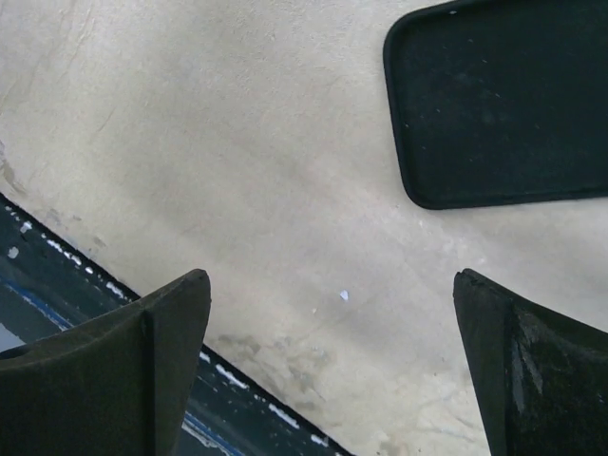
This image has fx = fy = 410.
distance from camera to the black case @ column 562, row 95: 141 mm
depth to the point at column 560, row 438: 75 mm
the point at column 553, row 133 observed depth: 146 mm
